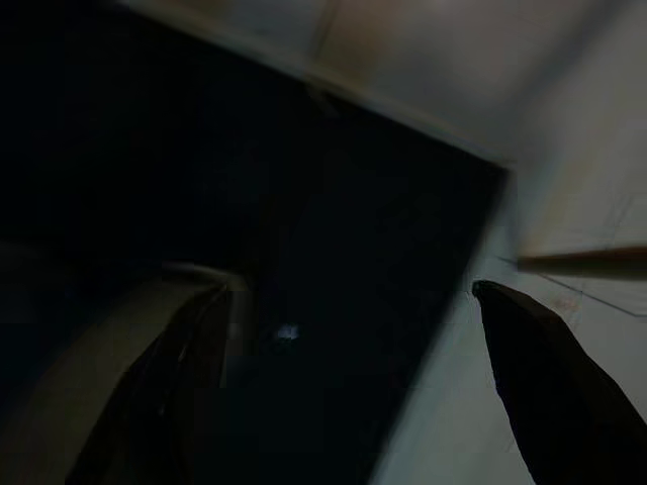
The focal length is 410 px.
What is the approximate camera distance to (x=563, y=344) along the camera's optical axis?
76mm

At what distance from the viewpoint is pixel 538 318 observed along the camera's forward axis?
0.271ft

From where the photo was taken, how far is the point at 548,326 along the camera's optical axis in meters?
0.08

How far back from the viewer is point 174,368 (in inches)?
2.80

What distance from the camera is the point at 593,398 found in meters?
0.07

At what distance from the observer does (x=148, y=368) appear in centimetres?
7.0

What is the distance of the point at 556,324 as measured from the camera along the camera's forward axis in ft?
0.27

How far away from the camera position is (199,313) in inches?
3.36

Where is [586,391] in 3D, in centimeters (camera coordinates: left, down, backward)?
(-4.3, 2.5, -6.7)

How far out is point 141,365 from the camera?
0.07 metres

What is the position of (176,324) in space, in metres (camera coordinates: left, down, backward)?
(0.029, 0.017, -0.080)
